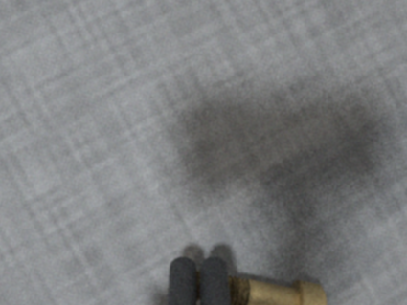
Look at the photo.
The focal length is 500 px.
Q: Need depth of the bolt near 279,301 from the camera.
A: 12.2 centimeters
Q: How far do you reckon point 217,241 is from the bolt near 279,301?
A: 2.2 centimeters
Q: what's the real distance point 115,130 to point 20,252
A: 3.9 centimeters
